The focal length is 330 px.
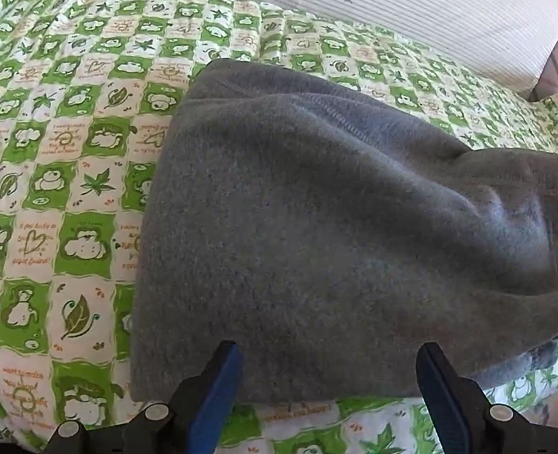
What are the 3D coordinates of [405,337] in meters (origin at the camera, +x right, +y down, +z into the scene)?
(0.059, 0.051, 0.140)

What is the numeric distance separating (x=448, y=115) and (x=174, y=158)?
1.101ft

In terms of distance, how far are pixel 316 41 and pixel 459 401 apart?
41.2cm

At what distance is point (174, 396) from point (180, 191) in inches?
4.08

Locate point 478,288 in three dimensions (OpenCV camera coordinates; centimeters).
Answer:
(11.1, 3.3, 15.7)

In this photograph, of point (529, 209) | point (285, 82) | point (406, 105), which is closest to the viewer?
point (529, 209)

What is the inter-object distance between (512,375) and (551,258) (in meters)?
0.08

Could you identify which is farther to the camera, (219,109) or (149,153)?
(149,153)

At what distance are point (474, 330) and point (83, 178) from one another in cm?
25.9

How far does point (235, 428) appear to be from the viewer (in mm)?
140

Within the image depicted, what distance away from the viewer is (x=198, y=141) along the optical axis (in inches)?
6.81

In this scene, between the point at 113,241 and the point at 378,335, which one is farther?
the point at 113,241

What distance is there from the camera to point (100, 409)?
13.0 cm

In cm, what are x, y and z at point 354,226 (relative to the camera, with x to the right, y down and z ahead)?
(3.8, -0.1, 16.3)

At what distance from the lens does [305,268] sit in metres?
0.15

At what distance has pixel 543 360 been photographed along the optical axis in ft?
0.48

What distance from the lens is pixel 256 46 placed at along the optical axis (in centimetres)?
36.0

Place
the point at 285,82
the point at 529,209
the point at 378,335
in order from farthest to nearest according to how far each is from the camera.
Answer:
the point at 285,82, the point at 529,209, the point at 378,335

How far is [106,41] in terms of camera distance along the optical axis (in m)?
0.28

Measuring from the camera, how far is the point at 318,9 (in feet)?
1.60

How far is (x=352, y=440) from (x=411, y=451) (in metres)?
0.04

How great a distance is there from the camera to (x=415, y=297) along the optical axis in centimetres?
14.9

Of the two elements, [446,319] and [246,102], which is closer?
[446,319]
